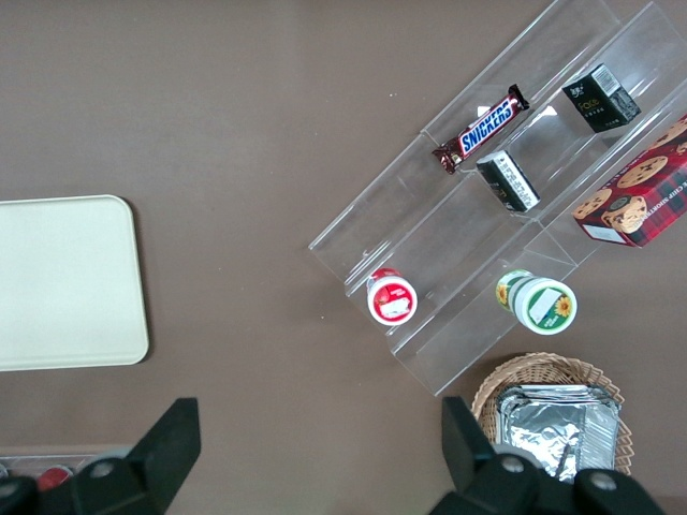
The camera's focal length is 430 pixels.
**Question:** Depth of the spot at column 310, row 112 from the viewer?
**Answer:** Maybe 595 mm.

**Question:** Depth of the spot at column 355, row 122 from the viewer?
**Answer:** Maybe 597 mm.

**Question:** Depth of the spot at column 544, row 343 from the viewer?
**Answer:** Maybe 649 mm.

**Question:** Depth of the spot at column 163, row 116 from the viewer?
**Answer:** Maybe 600 mm.

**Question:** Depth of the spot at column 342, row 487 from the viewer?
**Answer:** Maybe 676 mm.

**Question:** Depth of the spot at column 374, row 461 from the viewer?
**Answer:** Maybe 671 mm.

